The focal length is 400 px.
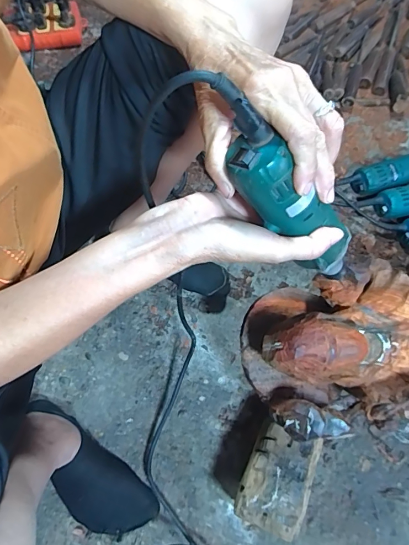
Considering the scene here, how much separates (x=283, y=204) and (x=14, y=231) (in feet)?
0.761

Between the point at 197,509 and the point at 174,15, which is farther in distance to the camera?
the point at 197,509

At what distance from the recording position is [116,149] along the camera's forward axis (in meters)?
0.421

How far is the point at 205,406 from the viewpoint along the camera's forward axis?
601mm

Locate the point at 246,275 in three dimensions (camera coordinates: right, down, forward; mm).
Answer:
(69, 5, 686)

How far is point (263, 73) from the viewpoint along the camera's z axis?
272mm

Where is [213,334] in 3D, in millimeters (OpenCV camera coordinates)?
(12, 99, 642)

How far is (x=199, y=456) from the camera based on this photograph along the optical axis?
1.910 ft

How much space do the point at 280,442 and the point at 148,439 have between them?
0.196 meters

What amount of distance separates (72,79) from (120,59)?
0.252ft

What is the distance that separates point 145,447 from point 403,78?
0.872 m

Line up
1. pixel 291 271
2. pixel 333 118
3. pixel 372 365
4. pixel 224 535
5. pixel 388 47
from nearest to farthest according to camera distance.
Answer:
pixel 333 118
pixel 372 365
pixel 224 535
pixel 291 271
pixel 388 47

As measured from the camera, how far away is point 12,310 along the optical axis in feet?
0.980

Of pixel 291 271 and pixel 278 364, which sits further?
pixel 291 271

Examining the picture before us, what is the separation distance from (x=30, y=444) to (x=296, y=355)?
0.303 m

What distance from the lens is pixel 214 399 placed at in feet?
1.989

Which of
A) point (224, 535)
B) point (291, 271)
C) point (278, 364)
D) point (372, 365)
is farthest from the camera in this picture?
point (291, 271)

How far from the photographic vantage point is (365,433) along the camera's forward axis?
0.608m

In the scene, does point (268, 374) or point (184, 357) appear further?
point (184, 357)

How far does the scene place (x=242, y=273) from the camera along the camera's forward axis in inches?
26.96

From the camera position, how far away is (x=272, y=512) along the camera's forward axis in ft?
1.515

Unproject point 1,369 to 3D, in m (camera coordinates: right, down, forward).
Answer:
(-0.159, 0.076, 0.296)

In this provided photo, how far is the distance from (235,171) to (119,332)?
413 mm
